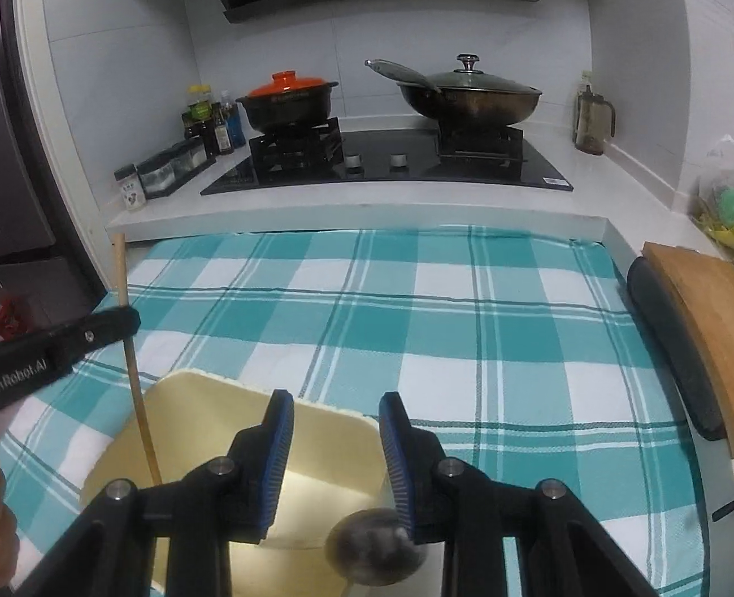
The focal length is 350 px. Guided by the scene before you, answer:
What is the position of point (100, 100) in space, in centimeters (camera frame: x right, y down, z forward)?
(-61.5, -48.2, 53.9)

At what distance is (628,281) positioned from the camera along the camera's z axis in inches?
14.73

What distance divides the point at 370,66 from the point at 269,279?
343 millimetres

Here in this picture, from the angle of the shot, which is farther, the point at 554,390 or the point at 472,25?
the point at 472,25

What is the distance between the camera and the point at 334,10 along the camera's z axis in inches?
29.36

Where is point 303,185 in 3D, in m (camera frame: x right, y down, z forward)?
(-0.116, -0.213, 0.620)

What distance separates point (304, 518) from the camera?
0.741 feet

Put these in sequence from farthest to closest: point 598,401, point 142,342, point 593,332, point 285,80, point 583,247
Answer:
point 285,80, point 583,247, point 142,342, point 593,332, point 598,401

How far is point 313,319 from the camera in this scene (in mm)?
410

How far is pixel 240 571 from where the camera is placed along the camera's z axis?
18.8cm

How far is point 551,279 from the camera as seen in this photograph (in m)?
0.433

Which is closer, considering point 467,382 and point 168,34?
point 467,382

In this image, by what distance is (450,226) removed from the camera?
1.726 ft

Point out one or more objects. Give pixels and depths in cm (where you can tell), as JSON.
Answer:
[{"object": "cream tray", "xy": [205, 415], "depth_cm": 21.2}, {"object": "checked cloth", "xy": [510, 324], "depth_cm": 37.6}, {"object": "metal spoon", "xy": [374, 548]}]

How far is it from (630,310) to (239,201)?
2.203ft

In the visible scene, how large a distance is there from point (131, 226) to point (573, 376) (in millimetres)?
830

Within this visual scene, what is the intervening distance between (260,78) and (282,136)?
37.2 centimetres

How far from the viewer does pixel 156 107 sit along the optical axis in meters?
0.736
